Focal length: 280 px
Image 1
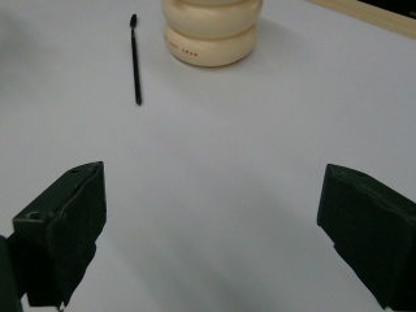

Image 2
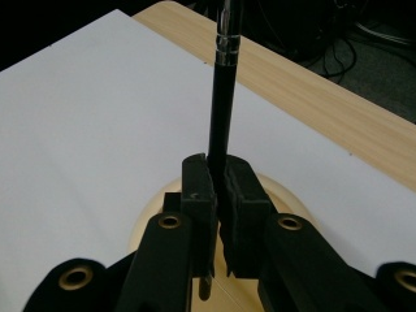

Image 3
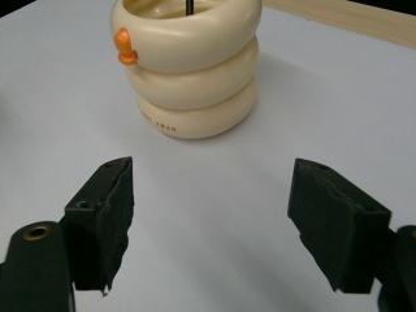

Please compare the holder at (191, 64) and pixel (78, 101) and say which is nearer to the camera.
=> The holder at (191, 64).
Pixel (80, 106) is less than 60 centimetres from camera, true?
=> Yes.
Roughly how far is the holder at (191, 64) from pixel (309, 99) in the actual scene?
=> 11.5 centimetres.
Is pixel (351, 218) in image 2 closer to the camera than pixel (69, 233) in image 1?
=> No.
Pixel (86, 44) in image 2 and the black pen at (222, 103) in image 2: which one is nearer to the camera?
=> The black pen at (222, 103) in image 2.
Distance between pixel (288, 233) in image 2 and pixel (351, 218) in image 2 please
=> 20.5 centimetres.
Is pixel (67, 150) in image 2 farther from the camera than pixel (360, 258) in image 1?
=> Yes.
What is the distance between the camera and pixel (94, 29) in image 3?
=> 36.0 centimetres.
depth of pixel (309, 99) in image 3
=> 23.9 centimetres.
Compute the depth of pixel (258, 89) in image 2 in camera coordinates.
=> 33.1 centimetres.
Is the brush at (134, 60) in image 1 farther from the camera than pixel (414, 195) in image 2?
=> Yes.
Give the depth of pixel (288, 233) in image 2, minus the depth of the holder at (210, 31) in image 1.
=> -19.5 centimetres.
